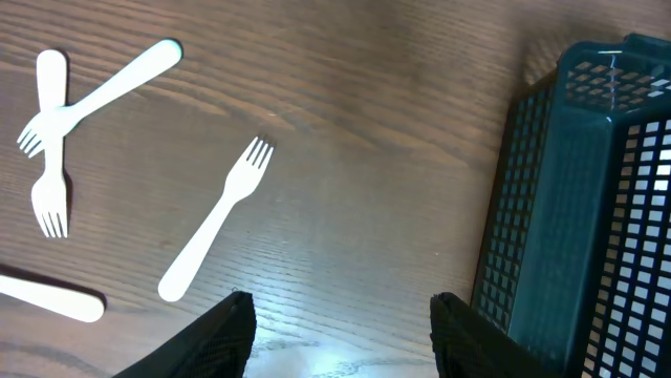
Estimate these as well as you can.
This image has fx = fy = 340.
1. Taking 20cm as the threshold, is pixel (182,23) beyond it from the camera?
Yes
2. Please report the distance between the lens and the white handle at (52,299). [cm]
Around 28.8cm
3. How far does pixel (370,339) lie from the point of view of this shot, in cm?
Around 30.9cm
4. What's the depth of the dark basket at (587,211) in this frame, in cm?
Around 31.2cm
5. What's the z-distance of pixel (379,36) from the camera, in cm?
Around 30.8cm
6. Depth estimate for pixel (55,249), please. [cm]
Around 29.2cm
